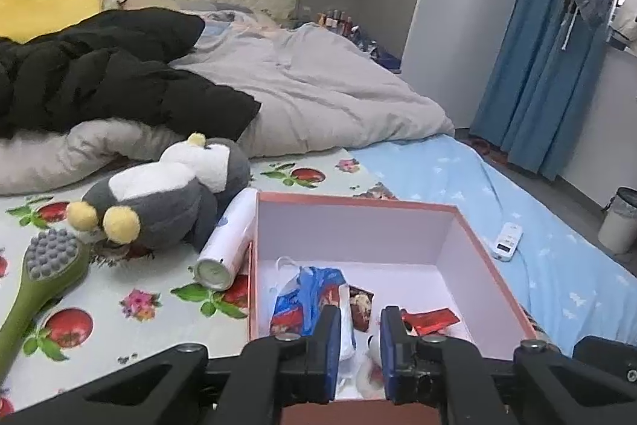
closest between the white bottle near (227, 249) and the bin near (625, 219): white bottle
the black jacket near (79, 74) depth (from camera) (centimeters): 72.7
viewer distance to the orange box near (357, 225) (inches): 26.8
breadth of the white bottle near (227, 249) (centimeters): 5.9
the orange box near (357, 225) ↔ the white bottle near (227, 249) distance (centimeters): 19.6
